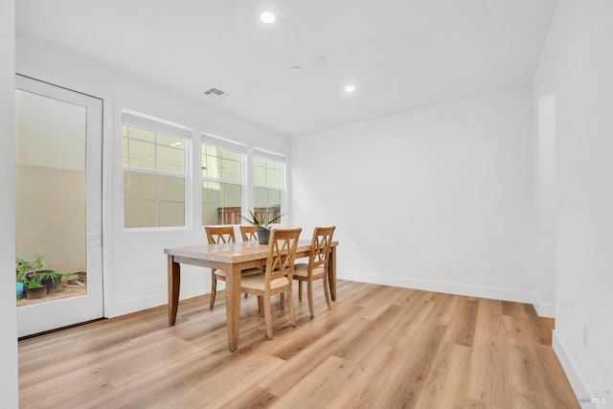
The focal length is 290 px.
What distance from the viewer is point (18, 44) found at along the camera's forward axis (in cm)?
247

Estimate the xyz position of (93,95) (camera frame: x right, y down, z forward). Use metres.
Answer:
(-2.21, -1.13, 2.95)

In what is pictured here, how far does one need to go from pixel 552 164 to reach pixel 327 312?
2.82m

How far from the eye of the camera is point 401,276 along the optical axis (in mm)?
4320

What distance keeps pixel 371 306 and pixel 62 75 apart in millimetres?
4004

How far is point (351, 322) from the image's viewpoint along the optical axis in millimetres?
2871

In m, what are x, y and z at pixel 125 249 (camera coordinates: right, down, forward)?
(-2.00, 0.50, 3.15)

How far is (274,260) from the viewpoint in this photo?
258cm

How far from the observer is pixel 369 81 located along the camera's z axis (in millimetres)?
3373

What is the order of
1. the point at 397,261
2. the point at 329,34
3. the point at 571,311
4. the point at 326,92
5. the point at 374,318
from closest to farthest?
the point at 571,311
the point at 329,34
the point at 374,318
the point at 326,92
the point at 397,261

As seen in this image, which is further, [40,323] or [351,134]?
[351,134]

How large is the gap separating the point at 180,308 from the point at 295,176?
3.14m

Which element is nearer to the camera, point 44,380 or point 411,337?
point 44,380

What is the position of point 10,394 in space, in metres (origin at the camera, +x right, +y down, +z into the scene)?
(-1.05, 0.67, 1.01)

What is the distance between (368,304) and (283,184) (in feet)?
9.49

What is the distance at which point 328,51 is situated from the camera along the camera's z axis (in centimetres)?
272

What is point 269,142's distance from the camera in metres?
5.17

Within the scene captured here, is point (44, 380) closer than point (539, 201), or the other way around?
point (44, 380)

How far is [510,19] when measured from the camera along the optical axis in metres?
2.30

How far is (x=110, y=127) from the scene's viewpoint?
10.1 ft

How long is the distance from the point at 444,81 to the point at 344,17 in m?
1.74

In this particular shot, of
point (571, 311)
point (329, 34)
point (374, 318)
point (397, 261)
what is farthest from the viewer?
point (397, 261)

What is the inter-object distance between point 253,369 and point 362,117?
3856mm
